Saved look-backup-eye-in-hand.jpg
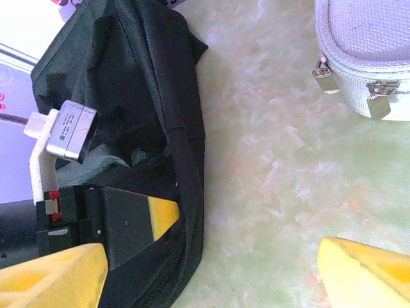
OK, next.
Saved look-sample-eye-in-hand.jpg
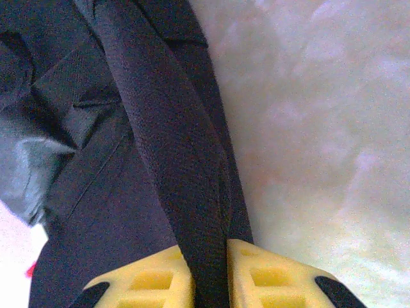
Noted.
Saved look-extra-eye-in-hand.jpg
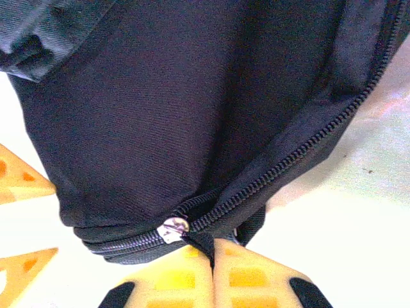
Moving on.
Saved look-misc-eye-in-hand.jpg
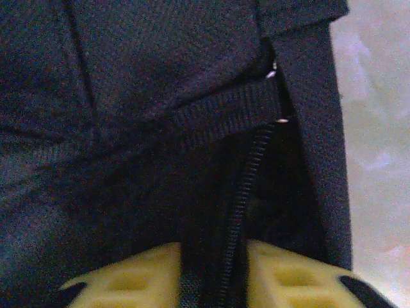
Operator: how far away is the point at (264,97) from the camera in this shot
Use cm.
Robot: The camera sees the point at (264,97) at a depth of 7.3cm.
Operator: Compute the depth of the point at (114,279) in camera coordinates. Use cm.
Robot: Looking through the camera, the point at (114,279) is about 6.7cm away.
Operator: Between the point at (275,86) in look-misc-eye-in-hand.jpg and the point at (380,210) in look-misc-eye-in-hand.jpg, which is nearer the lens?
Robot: Comparing the point at (380,210) in look-misc-eye-in-hand.jpg and the point at (275,86) in look-misc-eye-in-hand.jpg, the smaller distance from the camera belongs to the point at (275,86) in look-misc-eye-in-hand.jpg.
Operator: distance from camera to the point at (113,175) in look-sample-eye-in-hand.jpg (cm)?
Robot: The point at (113,175) in look-sample-eye-in-hand.jpg sits 18.5cm from the camera.
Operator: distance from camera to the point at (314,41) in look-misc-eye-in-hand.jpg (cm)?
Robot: The camera's distance to the point at (314,41) in look-misc-eye-in-hand.jpg comes out to 7.0cm.
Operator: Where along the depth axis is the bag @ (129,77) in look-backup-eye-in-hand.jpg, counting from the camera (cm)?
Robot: Measured from the camera, the bag @ (129,77) in look-backup-eye-in-hand.jpg is 28.8cm away.
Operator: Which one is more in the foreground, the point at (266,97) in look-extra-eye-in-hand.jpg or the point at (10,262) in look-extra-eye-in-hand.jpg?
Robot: In the depth comparison of the point at (266,97) in look-extra-eye-in-hand.jpg and the point at (10,262) in look-extra-eye-in-hand.jpg, the closer one is the point at (10,262) in look-extra-eye-in-hand.jpg.
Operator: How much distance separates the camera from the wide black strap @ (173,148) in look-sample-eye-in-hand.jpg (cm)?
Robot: The wide black strap @ (173,148) in look-sample-eye-in-hand.jpg sits 7.7cm from the camera.
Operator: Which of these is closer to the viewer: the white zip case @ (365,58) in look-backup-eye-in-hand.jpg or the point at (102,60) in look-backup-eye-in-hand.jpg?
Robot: Weighing the white zip case @ (365,58) in look-backup-eye-in-hand.jpg against the point at (102,60) in look-backup-eye-in-hand.jpg for camera distance, the nearer is the white zip case @ (365,58) in look-backup-eye-in-hand.jpg.
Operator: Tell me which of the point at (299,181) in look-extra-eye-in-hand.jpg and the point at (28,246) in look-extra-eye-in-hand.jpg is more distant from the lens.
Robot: Out of the point at (299,181) in look-extra-eye-in-hand.jpg and the point at (28,246) in look-extra-eye-in-hand.jpg, the one further from the camera is the point at (28,246) in look-extra-eye-in-hand.jpg.
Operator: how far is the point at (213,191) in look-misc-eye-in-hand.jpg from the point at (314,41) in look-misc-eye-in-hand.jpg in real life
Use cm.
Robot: Going straight from the point at (314,41) in look-misc-eye-in-hand.jpg to the point at (213,191) in look-misc-eye-in-hand.jpg covers 5.6cm.
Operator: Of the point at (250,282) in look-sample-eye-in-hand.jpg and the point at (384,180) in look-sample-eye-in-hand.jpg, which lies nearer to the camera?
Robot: From the camera's viewpoint, the closer of the point at (250,282) in look-sample-eye-in-hand.jpg and the point at (384,180) in look-sample-eye-in-hand.jpg is the point at (250,282) in look-sample-eye-in-hand.jpg.
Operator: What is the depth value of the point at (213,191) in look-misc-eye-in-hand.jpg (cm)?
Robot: The z-distance from the camera to the point at (213,191) in look-misc-eye-in-hand.jpg is 8.8cm.
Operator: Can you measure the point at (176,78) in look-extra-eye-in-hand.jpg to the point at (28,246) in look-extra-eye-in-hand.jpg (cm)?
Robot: The vector from the point at (176,78) in look-extra-eye-in-hand.jpg to the point at (28,246) in look-extra-eye-in-hand.jpg has a length of 26.9cm.
